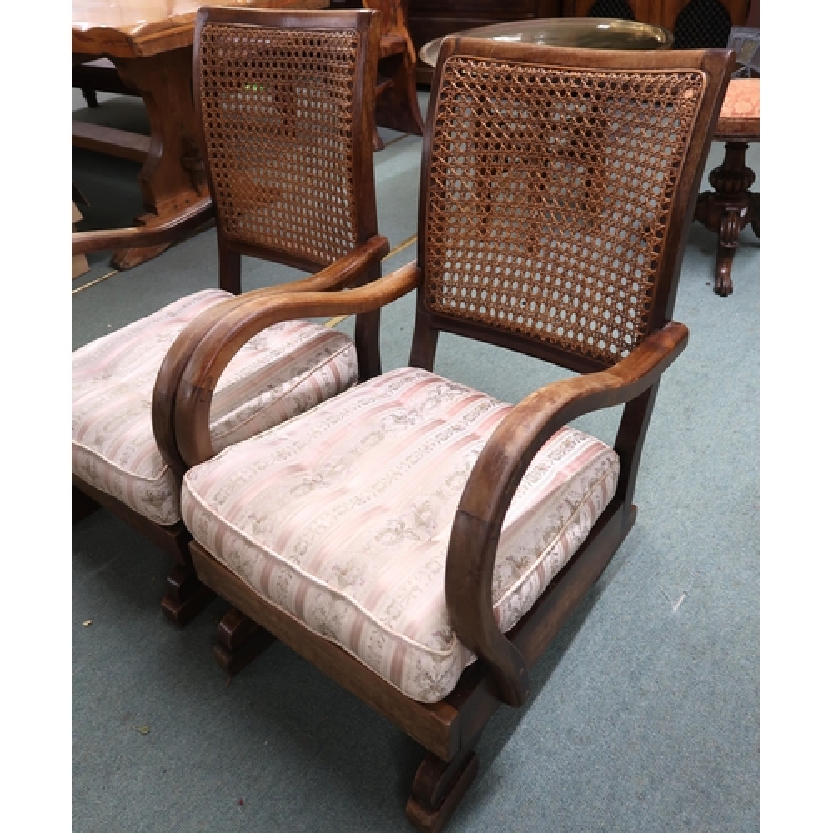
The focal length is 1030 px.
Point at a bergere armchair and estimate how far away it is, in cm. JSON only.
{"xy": [447, 463], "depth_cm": 148.1}
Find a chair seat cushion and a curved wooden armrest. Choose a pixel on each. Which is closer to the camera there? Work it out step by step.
Chair seat cushion: pixel (389, 518), depth ≈ 139.3 cm
Curved wooden armrest: pixel (508, 478), depth ≈ 119.7 cm
Compare the depths: 119.7 < 139.3
Closer: curved wooden armrest
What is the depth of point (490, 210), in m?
1.62
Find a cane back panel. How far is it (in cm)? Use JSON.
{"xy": [553, 199], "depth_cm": 155.1}
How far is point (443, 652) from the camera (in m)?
1.26
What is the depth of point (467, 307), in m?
1.68
